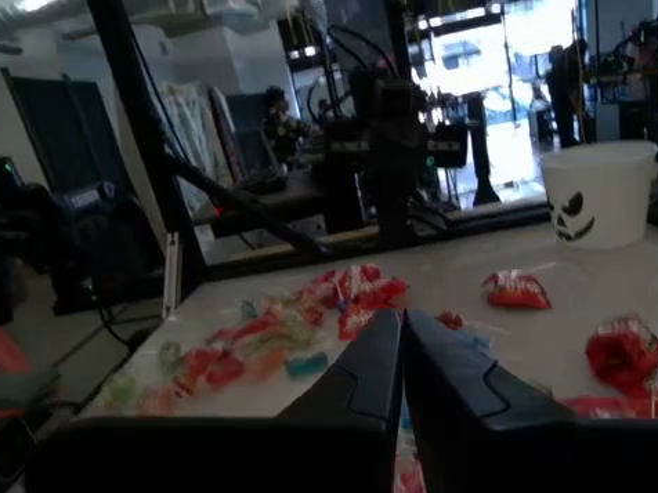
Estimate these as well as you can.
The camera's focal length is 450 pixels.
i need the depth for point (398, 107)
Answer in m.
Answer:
approx. 0.58 metres
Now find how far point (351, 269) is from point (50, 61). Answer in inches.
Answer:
approx. 189 inches
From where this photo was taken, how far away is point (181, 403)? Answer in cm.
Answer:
approx. 45 centimetres
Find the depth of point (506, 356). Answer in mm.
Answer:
approx. 401 millimetres
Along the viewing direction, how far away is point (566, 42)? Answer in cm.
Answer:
approx. 344 centimetres
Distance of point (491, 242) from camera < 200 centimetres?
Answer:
yes
